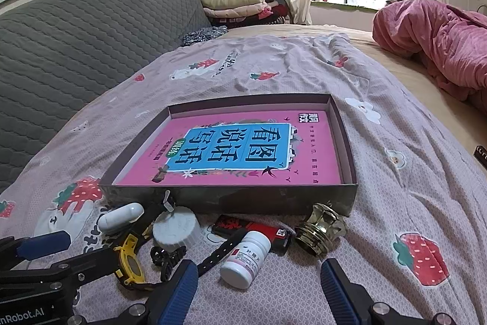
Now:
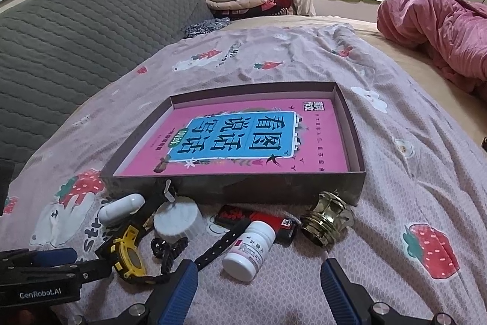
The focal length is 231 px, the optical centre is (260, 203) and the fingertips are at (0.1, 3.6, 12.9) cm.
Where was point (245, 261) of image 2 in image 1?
[242, 269]
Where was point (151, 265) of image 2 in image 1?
[151, 273]
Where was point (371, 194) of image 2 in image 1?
[363, 205]
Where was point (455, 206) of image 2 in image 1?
[446, 215]
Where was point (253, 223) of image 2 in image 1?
[249, 233]
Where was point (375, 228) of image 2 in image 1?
[366, 238]
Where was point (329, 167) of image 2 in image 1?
[322, 178]
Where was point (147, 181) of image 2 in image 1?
[146, 191]
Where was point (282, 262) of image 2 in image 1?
[277, 270]
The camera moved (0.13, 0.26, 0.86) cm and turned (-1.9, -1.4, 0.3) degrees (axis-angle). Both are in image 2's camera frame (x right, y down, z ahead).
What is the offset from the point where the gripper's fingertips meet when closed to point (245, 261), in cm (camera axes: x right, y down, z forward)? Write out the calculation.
In image 1: (242, 269)
Lens distortion: small
Without the rotation = (242, 269) rotated by (1.9, 1.4, -0.3) degrees = (248, 261)
Parallax in x = 248 − 245 = 3 px, too small to triangulate
Estimated depth ≈ 16.6 cm
Right of the camera = (x − centre x) × depth / focal length = (245 − 260) × 16.6 / 231 = -1.1 cm
Down from the camera = (y − centre y) × depth / focal length = (261 − 203) × 16.6 / 231 = 4.2 cm
From the fingertips = (right, down, depth) − fingertips = (-1.1, 4.2, 16.6) − (0.1, 3.6, 12.9) = (-1.2, 0.6, 3.7) cm
If I closed now, would that point be between the fingertips? no
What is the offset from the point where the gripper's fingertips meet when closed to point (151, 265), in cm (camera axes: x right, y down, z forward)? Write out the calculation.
In image 1: (151, 273)
Lens distortion: too large to triangulate
Estimated depth ≈ 19.9 cm
Right of the camera ≈ -10.5 cm
Down from the camera ≈ 6.0 cm
From the fingertips = (right, down, depth) − fingertips = (-10.5, 6.0, 19.9) − (0.1, 3.6, 12.9) = (-10.6, 2.4, 7.0) cm
If I closed now, would that point be between the fingertips? no
